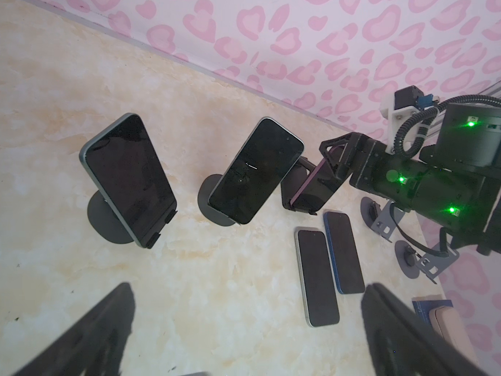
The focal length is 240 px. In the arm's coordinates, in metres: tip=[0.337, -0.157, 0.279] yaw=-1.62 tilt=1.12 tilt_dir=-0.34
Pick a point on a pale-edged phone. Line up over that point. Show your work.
Pale-edged phone: pixel (120, 161)
Spot straight below the gripper: (132, 319)
Offset right in the image ≈ -0.058 m
Offset up in the image ≈ 0.124 m
Image right, in the arm's axes = (cos(yaw), sin(yaw)) = (cos(-1.62), sin(-1.62)) = (-0.049, -0.999)
Image up, in the arm's axes = (-sin(yaw), cos(yaw)) = (0.999, -0.049)
Move = offset right × image right + offset up × image up = -0.058 × (-0.049, -0.999) + 0.124 × (0.999, -0.049) = (0.127, 0.052) m
Goal = tip + move = (0.337, -0.157) + (0.127, 0.052) = (0.464, -0.105) m
Distance to move = √(0.127² + 0.052²) = 0.137 m
Lined up before the move (within 0.02 m)? 0.137 ≥ 0.02, so no
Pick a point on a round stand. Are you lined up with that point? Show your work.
Round stand: pixel (103, 219)
Spot straight below the gripper: (132, 319)
Offset right in the image ≈ -0.060 m
Offset up in the image ≈ 0.104 m
Image right, in the arm's axes = (cos(yaw), sin(yaw)) = (cos(-1.62), sin(-1.62)) = (-0.049, -0.999)
Image up, in the arm's axes = (-sin(yaw), cos(yaw)) = (0.999, -0.049)
Move = offset right × image right + offset up × image up = -0.060 × (-0.049, -0.999) + 0.104 × (0.999, -0.049) = (0.107, 0.055) m
Goal = tip + move = (0.337, -0.157) + (0.107, 0.055) = (0.444, -0.102) m
Distance to move = √(0.107² + 0.055²) = 0.120 m
Lined up (within 0.02 m)? 0.120 ≥ 0.02, so no
